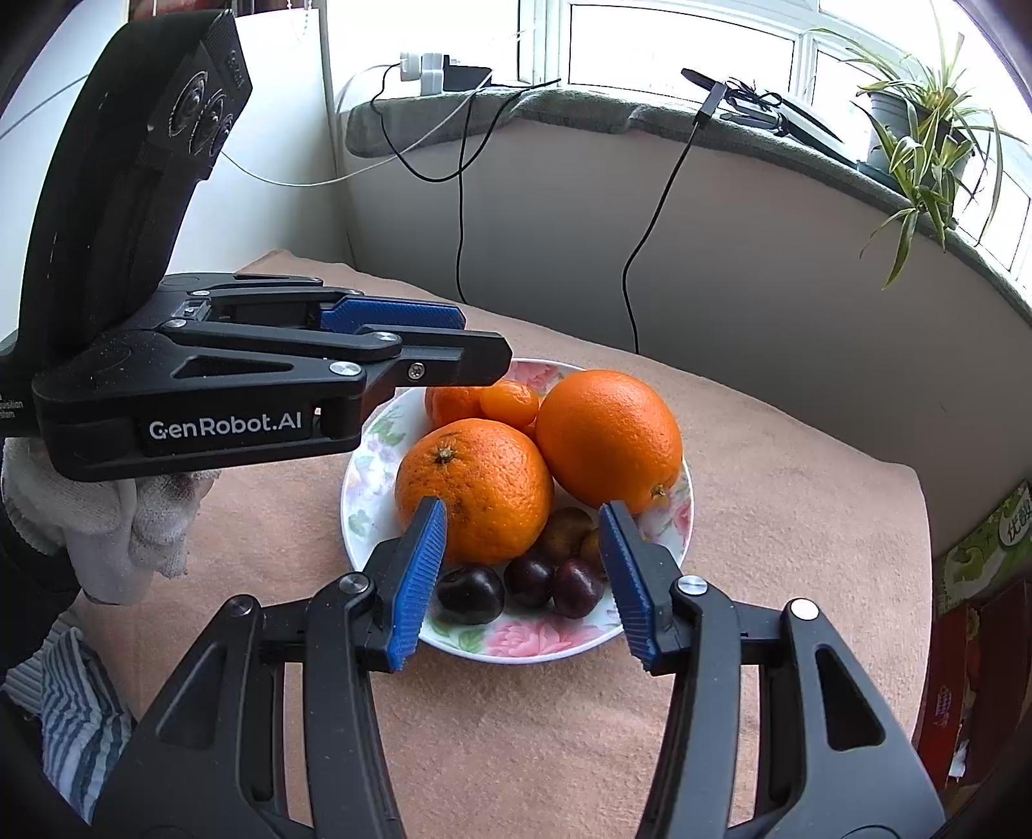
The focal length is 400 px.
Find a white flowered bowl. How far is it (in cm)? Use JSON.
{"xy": [521, 636], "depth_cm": 14.5}
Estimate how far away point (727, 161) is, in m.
0.28
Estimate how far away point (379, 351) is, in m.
0.10
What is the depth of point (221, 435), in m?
0.06
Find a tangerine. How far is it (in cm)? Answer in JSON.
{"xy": [492, 482], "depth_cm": 15.8}
